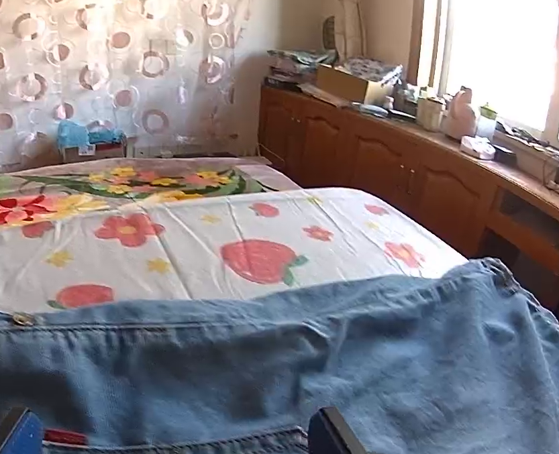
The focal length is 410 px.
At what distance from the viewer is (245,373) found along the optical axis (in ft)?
0.67

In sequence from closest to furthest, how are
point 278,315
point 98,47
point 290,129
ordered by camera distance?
point 278,315 < point 98,47 < point 290,129

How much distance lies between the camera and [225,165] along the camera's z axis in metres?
1.54

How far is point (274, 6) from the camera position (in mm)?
2094

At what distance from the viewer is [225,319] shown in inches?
9.13

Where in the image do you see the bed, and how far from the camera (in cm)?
(251, 241), 41.0 cm

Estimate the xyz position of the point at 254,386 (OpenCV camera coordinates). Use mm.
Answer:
(-11, 81, 200)

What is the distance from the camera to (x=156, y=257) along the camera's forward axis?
350 mm

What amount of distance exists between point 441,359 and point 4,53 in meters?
1.99

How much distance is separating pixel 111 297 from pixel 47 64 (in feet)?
5.96

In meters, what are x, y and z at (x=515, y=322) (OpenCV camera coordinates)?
(0.219, 0.071, 0.326)

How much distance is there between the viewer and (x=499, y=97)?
162.5cm

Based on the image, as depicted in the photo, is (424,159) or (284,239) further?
(424,159)

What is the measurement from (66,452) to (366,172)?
5.580 feet

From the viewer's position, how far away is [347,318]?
10.88 inches

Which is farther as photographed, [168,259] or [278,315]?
[168,259]

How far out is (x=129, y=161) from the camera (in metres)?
1.40

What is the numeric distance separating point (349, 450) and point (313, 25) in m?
2.52
